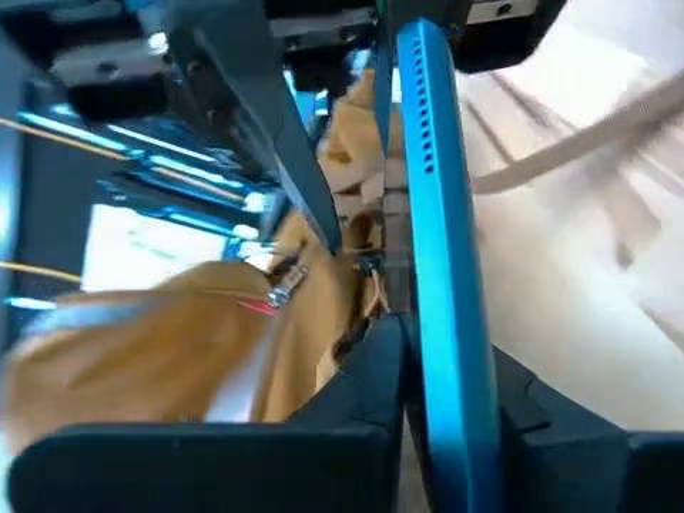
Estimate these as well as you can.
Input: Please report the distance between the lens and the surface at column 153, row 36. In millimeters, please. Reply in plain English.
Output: Approximately 152 mm.
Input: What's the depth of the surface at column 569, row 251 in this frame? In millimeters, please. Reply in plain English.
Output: Approximately 238 mm.
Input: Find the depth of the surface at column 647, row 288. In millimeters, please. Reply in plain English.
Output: That's 191 mm.
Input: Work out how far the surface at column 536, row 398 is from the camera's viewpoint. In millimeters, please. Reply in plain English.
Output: Close to 64 mm.
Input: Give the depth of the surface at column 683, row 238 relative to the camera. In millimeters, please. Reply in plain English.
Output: 182 mm, roughly.
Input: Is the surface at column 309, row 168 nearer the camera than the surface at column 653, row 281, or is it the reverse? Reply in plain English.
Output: Pretty sure it's the surface at column 309, row 168.
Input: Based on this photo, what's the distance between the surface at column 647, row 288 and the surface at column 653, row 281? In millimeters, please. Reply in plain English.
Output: My estimate is 4 mm.
